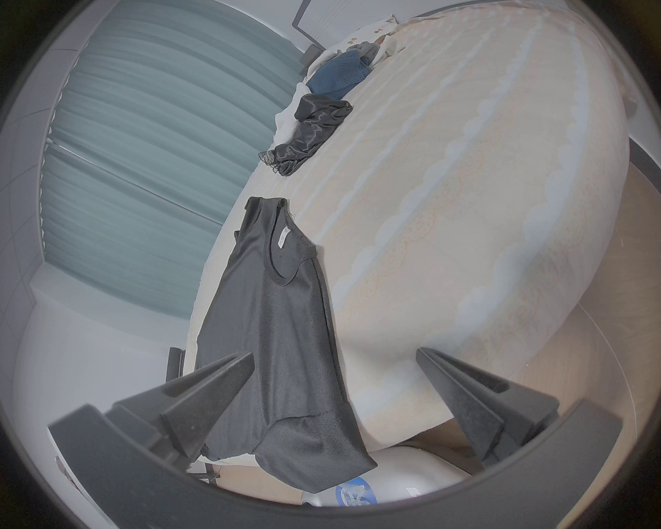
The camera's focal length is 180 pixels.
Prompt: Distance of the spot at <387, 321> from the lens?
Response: 10.7 centimeters

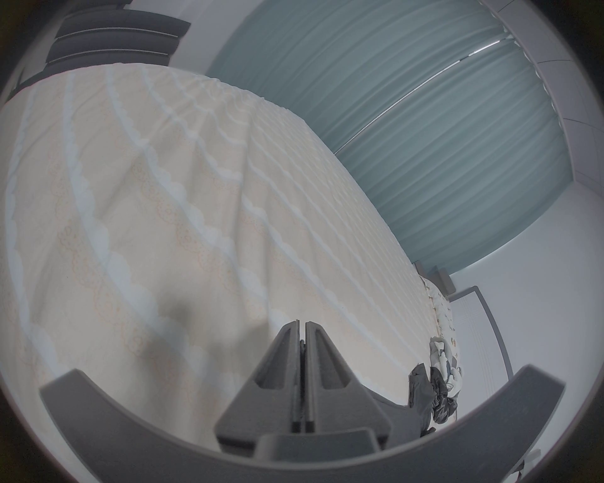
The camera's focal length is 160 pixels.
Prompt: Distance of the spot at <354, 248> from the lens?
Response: 36.6 centimeters

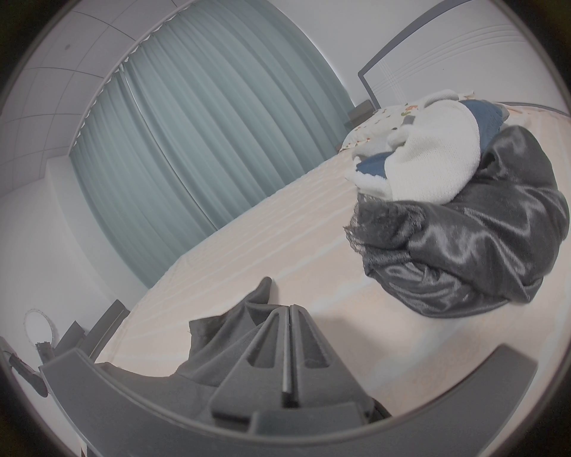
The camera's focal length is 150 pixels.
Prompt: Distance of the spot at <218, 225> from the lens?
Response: 137.7 centimeters

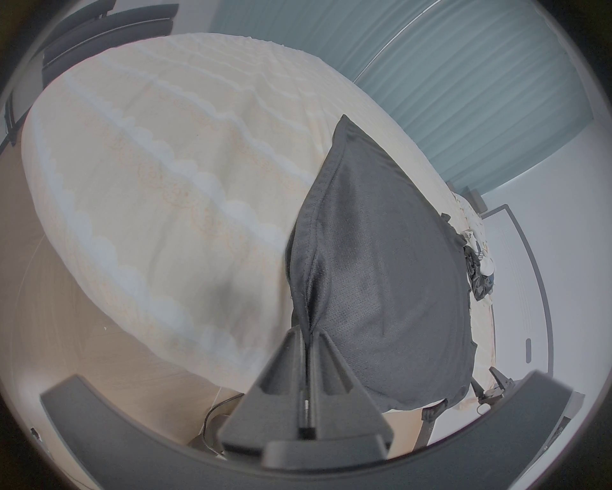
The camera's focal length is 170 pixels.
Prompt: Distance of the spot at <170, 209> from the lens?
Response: 8.3 centimeters

